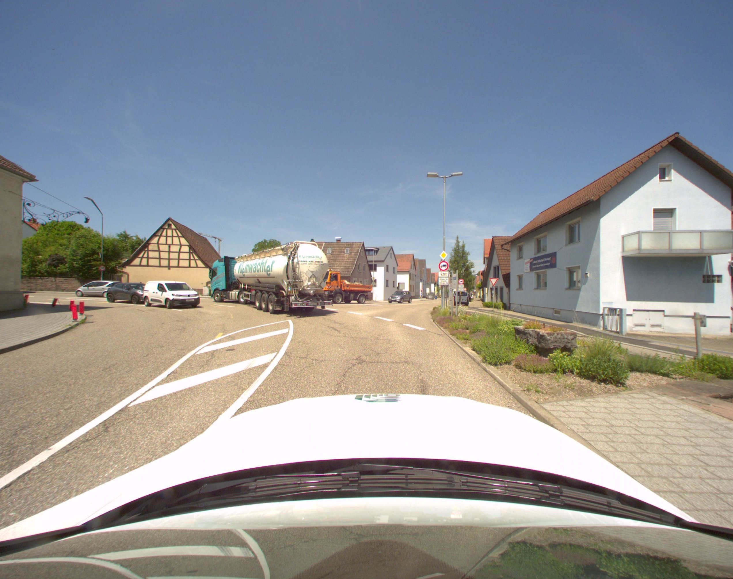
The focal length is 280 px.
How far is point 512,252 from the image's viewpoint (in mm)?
25172

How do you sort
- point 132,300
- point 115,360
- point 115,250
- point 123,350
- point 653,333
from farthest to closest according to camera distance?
point 115,250 → point 132,300 → point 653,333 → point 123,350 → point 115,360

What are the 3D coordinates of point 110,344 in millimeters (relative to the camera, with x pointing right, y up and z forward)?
(-7009, -1483, 7838)

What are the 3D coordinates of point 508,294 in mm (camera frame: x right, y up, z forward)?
(13755, -504, 26575)

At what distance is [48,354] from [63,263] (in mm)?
34666

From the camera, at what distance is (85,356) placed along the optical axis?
651cm

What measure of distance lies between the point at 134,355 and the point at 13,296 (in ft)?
49.4

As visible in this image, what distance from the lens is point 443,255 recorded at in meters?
16.1

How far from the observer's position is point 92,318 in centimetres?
1387

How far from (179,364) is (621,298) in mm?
17853

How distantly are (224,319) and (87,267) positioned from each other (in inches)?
1119

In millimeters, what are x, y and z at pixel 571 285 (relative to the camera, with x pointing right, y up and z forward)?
(12275, 226, 16337)

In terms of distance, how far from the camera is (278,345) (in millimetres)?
7550

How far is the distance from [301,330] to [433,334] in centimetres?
463

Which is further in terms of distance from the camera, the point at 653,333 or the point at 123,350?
the point at 653,333

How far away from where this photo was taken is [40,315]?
13.8 metres

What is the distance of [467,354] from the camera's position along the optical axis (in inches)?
243

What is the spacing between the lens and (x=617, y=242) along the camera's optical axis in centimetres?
1323

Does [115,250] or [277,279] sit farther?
[115,250]

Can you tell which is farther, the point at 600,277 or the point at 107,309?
the point at 107,309

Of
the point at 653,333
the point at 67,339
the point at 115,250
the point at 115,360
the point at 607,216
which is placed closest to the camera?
the point at 115,360

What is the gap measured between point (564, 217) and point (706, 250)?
6.16 metres

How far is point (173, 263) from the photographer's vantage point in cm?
3237
